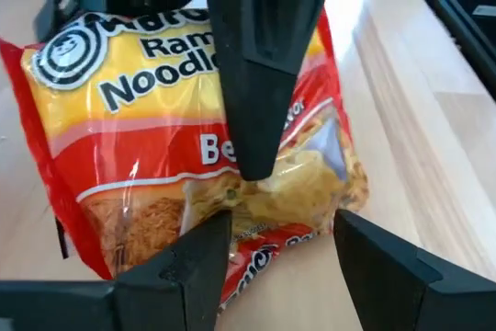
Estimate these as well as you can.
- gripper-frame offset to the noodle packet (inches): 2.0 to the left, 1.8 up, 0.3 back
